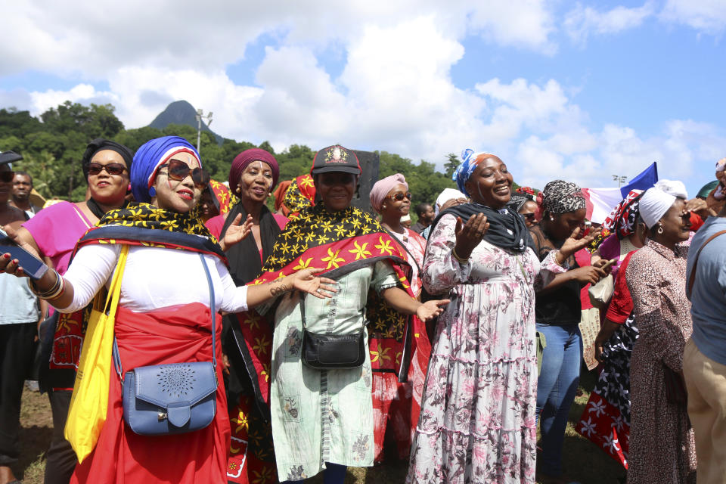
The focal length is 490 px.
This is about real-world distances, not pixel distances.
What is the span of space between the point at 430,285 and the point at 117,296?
160 centimetres

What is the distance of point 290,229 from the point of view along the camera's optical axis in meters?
3.02

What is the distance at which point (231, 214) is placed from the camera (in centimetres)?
343

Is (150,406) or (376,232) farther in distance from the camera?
(376,232)

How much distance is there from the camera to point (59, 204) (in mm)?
2961

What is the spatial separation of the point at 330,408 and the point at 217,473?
713 mm

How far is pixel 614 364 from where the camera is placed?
156 inches

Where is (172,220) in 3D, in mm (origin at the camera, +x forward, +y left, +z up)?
(2283, 891, 101)

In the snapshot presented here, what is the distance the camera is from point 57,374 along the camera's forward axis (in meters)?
2.70

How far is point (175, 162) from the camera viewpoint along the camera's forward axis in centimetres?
228

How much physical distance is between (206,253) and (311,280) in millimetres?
546

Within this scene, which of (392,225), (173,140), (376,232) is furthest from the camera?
(392,225)

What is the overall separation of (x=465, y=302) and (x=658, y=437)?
63.3 inches

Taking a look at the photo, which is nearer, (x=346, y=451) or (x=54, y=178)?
(x=346, y=451)

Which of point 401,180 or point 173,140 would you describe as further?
point 401,180

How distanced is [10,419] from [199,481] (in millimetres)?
2231

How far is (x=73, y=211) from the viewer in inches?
116

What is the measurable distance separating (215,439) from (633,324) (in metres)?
3.29

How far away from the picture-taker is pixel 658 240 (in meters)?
3.35

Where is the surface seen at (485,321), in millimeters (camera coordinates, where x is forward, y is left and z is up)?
(2803, -707, -459)

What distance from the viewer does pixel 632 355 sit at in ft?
11.0

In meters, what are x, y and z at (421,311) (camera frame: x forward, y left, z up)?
(2.56, -0.31, -0.37)

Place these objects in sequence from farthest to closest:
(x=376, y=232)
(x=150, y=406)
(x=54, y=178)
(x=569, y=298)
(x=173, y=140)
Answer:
(x=54, y=178) → (x=569, y=298) → (x=376, y=232) → (x=173, y=140) → (x=150, y=406)
